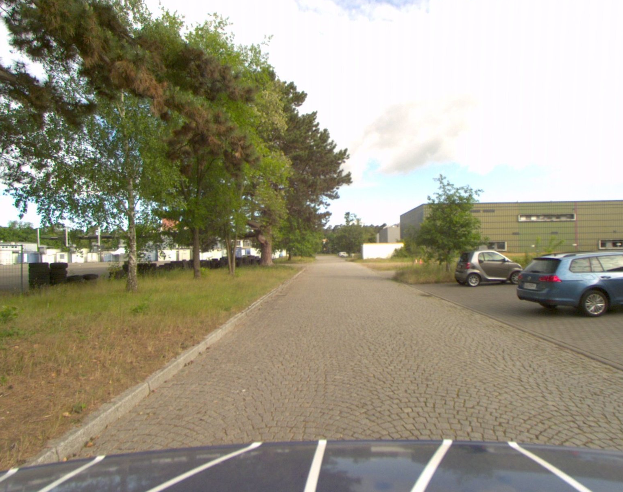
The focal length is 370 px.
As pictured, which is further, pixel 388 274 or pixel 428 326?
pixel 388 274

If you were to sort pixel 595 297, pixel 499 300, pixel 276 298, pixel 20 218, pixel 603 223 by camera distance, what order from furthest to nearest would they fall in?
pixel 603 223, pixel 276 298, pixel 499 300, pixel 20 218, pixel 595 297

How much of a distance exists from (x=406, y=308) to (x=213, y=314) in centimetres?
550

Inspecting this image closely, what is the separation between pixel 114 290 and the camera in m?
14.3

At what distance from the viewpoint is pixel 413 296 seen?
1398cm

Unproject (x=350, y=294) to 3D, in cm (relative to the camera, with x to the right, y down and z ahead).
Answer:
(158, 192, 1456)

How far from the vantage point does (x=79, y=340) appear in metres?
6.27

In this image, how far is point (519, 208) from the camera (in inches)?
2732

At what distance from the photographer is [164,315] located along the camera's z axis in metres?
7.23

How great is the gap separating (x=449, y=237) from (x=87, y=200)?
657 inches

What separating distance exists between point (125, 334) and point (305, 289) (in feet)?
35.6

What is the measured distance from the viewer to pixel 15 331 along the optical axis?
6684 mm

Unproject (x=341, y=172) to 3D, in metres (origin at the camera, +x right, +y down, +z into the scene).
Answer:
(2.34, -5.40, 27.63)

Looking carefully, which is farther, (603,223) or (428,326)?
(603,223)

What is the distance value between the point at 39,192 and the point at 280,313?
24.5ft

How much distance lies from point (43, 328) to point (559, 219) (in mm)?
81326

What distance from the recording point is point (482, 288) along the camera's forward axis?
621 inches

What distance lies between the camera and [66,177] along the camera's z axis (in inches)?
462

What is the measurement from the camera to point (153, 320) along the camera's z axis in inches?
295

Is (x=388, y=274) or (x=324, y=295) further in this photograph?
(x=388, y=274)

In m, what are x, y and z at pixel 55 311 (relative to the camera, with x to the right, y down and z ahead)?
(-5.66, 1.45, 8.39)

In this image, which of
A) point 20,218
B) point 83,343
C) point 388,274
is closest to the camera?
point 83,343

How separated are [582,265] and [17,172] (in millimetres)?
13394
